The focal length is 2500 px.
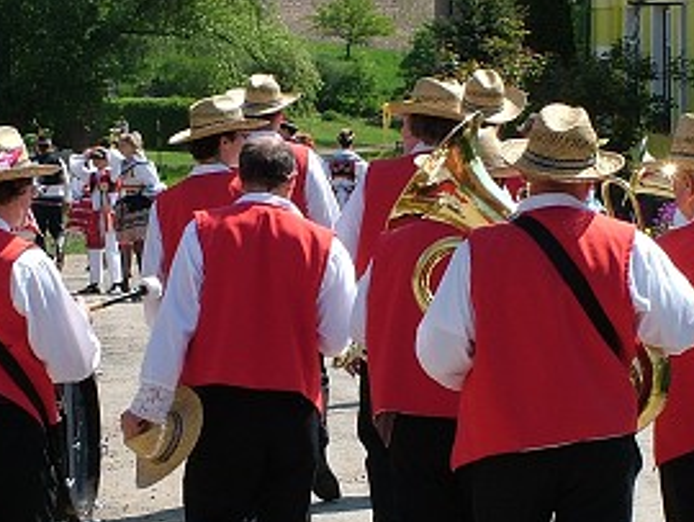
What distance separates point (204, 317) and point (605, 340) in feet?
6.55

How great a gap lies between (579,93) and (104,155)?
5818 mm

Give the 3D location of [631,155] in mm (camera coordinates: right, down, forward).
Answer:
(3443, -1277, 30338)

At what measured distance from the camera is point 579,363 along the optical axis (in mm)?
6936

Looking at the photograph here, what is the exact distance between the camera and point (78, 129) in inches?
1803

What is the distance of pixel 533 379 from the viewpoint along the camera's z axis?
22.8 feet

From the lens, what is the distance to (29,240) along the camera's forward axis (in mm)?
7904

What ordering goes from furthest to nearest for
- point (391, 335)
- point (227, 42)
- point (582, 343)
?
point (227, 42) > point (391, 335) > point (582, 343)

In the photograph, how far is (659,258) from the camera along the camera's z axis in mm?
7085

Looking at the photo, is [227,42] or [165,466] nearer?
[165,466]

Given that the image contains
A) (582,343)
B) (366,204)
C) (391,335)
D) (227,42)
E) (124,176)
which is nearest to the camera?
(582,343)

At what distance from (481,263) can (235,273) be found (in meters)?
1.73

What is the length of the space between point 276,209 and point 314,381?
2.02 ft

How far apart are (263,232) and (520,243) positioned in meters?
1.77

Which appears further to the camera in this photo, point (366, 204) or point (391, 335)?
point (366, 204)

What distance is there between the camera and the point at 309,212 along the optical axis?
11578mm

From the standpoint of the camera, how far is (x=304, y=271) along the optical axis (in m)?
8.65

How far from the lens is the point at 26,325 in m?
7.57

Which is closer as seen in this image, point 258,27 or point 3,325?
point 3,325

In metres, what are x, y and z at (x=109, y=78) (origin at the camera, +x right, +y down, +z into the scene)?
(-4.35, -3.34, 45.92)

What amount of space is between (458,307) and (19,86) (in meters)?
38.9

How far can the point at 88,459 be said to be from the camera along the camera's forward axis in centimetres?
953

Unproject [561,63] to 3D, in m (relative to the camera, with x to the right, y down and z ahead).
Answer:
(2.87, -2.65, 33.56)
